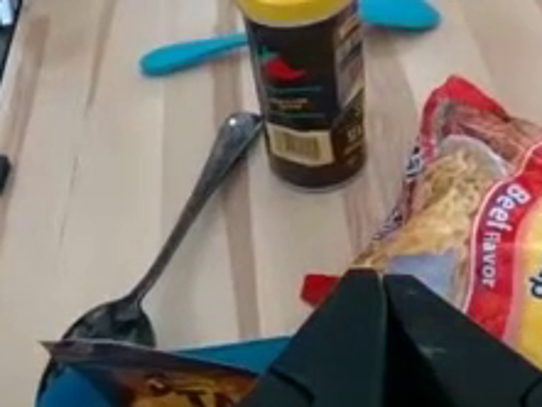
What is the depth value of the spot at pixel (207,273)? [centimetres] 35.9 centimetres
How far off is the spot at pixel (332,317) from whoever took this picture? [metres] 0.088 metres
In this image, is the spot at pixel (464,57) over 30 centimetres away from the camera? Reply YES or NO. YES
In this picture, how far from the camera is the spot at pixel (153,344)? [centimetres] 32.1 centimetres
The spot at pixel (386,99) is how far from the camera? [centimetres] 42.2 centimetres
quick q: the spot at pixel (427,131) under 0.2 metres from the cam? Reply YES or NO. NO
